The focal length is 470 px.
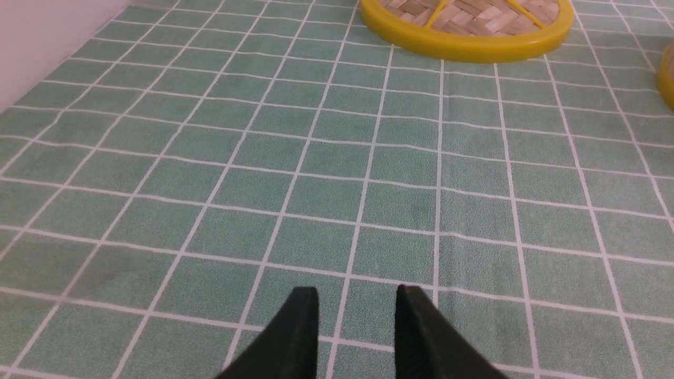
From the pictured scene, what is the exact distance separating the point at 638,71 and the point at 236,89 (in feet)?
1.18

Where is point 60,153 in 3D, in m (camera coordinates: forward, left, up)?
(0.320, 0.187, 0.028)

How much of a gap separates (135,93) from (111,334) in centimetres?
22.0

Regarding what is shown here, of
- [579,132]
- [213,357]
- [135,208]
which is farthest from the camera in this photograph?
[579,132]

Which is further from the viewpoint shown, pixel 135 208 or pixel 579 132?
pixel 579 132

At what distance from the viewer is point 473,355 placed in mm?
83

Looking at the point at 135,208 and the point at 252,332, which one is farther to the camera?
the point at 135,208

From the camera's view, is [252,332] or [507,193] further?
[507,193]

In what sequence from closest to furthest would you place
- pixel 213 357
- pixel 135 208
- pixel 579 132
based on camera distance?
pixel 213 357 < pixel 135 208 < pixel 579 132

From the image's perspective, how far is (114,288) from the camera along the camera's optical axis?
0.24 meters

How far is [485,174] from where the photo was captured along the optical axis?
1.044 ft

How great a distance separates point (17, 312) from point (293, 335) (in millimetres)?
206

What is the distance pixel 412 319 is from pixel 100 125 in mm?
322

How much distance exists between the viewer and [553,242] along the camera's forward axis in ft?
0.91

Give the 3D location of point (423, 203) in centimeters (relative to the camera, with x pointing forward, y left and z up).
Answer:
(29.5, -5.1, -0.5)

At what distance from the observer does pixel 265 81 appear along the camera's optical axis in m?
0.40

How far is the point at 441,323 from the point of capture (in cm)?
9.5

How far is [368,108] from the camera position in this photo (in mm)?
373

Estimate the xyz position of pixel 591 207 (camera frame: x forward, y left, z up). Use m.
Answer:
(0.299, -0.157, -0.007)

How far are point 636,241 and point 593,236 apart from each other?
0.03 metres

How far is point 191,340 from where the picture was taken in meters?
0.22

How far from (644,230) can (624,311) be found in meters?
0.07

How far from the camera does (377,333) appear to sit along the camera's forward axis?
0.23 metres
